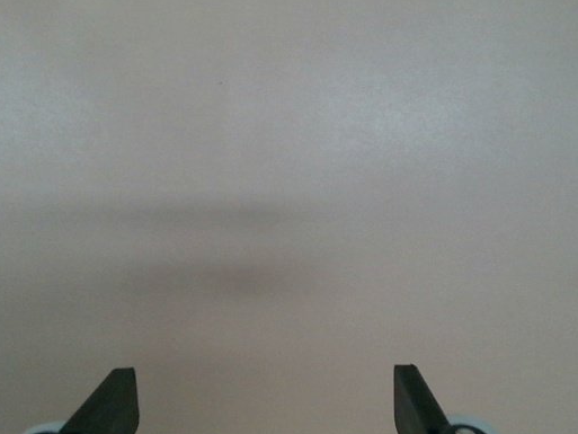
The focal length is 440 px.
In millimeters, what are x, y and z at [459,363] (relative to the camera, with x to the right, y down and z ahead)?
(237, 204, 601)

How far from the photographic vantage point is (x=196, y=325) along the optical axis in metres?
0.619

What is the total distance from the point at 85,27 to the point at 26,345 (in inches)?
17.98

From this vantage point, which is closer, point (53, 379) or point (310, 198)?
point (310, 198)

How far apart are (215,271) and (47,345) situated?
0.275 m

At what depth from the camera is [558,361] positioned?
59.1 cm

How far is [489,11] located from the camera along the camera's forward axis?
0.536m

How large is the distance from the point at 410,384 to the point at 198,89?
0.518 meters

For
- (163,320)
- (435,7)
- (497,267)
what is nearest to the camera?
(435,7)

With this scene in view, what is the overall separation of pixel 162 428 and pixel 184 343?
0.457ft

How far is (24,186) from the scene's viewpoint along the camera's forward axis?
60.9cm

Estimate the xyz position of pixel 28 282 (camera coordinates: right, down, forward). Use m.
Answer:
(-0.372, 0.094, 0.626)

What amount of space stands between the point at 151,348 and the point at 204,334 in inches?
3.20

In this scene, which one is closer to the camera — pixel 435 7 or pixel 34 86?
pixel 435 7

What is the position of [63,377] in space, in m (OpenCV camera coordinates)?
(-0.329, 0.234, 0.640)

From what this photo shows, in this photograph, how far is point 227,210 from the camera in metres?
0.594

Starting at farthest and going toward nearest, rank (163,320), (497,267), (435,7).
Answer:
(163,320) > (497,267) > (435,7)

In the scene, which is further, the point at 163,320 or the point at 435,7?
the point at 163,320

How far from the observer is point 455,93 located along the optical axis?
553mm

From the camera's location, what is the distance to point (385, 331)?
602 millimetres

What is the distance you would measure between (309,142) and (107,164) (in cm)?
27.6

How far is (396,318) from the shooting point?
1.965 ft

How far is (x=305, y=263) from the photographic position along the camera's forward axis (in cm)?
59.7
